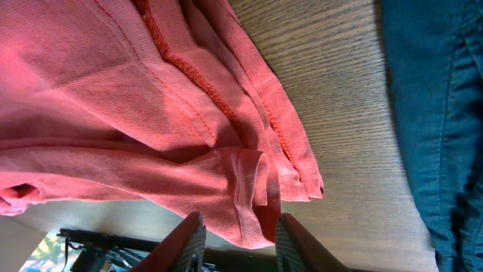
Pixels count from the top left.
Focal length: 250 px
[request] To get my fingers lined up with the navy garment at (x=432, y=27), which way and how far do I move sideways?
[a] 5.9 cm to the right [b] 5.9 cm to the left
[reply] a
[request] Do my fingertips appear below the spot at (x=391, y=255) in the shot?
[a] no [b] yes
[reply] a
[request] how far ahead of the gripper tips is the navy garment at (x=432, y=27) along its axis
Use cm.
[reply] 1.0 cm
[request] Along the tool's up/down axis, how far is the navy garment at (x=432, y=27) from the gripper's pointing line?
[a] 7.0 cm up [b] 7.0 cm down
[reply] a
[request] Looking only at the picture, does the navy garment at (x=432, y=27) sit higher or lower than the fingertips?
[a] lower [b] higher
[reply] b
